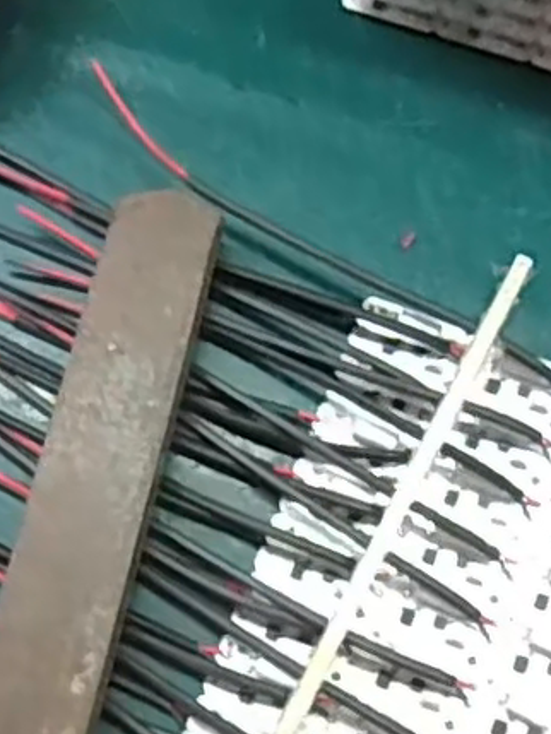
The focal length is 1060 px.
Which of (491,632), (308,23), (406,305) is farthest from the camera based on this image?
(308,23)

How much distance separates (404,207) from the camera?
36.5 cm

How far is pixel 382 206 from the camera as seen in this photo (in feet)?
1.196

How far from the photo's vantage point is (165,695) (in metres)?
0.306

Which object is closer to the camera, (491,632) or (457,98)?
(491,632)

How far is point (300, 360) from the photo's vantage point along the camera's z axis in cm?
34.7

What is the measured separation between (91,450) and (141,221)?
78 millimetres

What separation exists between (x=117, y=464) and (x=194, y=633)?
0.184 ft

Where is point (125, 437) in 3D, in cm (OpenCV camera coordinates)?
(-4.5, 2.1, 31.5)

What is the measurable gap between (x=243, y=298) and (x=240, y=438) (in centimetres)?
4.9

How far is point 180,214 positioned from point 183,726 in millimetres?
158

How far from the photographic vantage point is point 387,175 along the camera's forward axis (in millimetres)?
369

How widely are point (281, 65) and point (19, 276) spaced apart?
0.121m

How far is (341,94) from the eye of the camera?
382mm

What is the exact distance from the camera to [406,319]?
34.9 cm

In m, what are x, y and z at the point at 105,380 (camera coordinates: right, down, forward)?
(-0.052, 0.004, 0.321)

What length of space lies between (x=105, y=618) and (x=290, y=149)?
0.173 meters

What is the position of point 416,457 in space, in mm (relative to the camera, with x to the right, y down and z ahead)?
(42, 28, 321)

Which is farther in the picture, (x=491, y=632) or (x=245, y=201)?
(x=245, y=201)

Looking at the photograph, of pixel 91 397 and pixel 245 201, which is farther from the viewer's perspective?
pixel 245 201

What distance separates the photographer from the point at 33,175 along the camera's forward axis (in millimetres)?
367

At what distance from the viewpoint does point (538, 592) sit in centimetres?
32.1

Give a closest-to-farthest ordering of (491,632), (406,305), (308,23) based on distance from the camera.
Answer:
(491,632) → (406,305) → (308,23)
